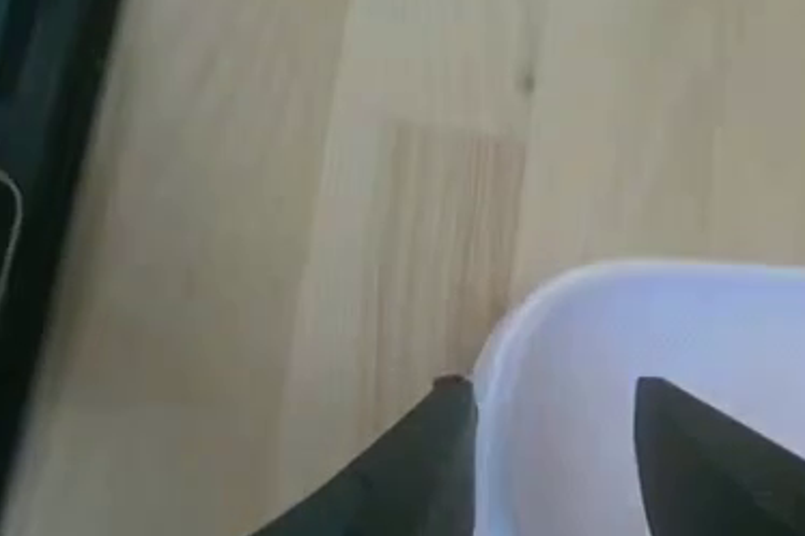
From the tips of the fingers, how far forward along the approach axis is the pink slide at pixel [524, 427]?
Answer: 27 mm more.
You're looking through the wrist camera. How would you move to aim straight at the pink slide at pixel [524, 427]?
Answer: Shift it 4 mm to the left and 16 mm down.
